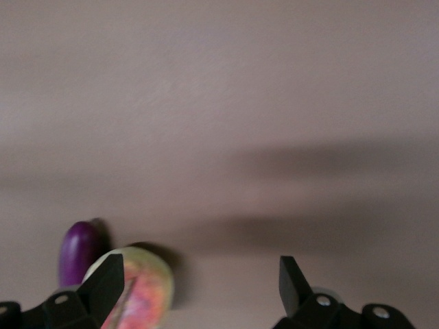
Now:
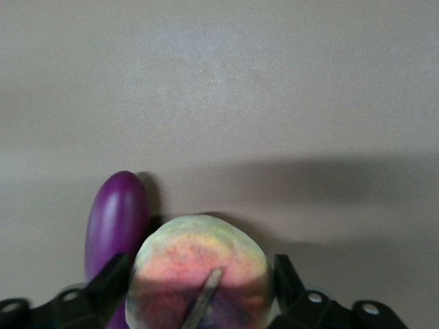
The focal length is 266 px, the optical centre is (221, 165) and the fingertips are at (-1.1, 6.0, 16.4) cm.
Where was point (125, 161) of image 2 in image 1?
[84, 211]
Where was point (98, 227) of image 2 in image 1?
[65, 258]
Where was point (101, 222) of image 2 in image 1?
[67, 255]
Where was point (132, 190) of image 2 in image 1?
[86, 234]
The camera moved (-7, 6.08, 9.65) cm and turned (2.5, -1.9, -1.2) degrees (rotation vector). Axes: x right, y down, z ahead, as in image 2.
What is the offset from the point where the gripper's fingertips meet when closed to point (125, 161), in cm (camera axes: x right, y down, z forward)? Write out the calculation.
Match in image 1: (84, 211)
Lens distortion: small
With the camera's turn undone = (84, 211) rotated by (-2.5, 1.9, 1.2) degrees = (93, 219)
Shift in y = 219 - 161 = 58 px
Pixels from centre = 219 - 165 = 54 px
Depth = (focal length * move down - pixels from centre * move ahead) / shift = (266 * 6.08 - 54 * 9.65) / 58 = (1617.28 - 521.1) / 58 = 1096.18 / 58 = 18.9 cm
Right of the camera = (x - centre x) * depth / focal length = (125 - 221) * 18.9 / 266 = -6.8 cm
Down from the camera = (y - centre y) * depth / focal length = (161 - 165) * 18.9 / 266 = -0.3 cm
Offset = (right, down, depth) - fingertips = (-6.8, -0.3, 18.9) - (-1.1, 6.0, 16.4) = (-5.7, -6.3, 2.5) cm
Between the fingers? no
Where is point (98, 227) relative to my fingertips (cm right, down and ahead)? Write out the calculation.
Match in image 1: (65, 258)
Lens distortion: small
With the camera's turn undone = (65, 258) rotated by (-2.5, 1.9, 1.2) degrees = (72, 266)
Shift in y = 266 - 227 = 39 px
Pixels from centre = 266 - 165 = 101 px
Depth = (focal length * move down - pixels from centre * move ahead) / shift = (266 * 6.08 - 101 * 9.65) / 39 = (1617.28 - 974.65) / 39 = 642.63 / 39 = 16.5 cm
Right of the camera = (x - centre x) * depth / focal length = (98 - 221) * 16.5 / 266 = -7.6 cm
Down from the camera = (y - centre y) * depth / focal length = (227 - 165) * 16.5 / 266 = 3.8 cm
Offset = (right, down, depth) - fingertips = (-7.6, 3.8, 16.5) - (-1.1, 6.0, 16.4) = (-6.5, -2.2, 0.1) cm
Between the fingers? no
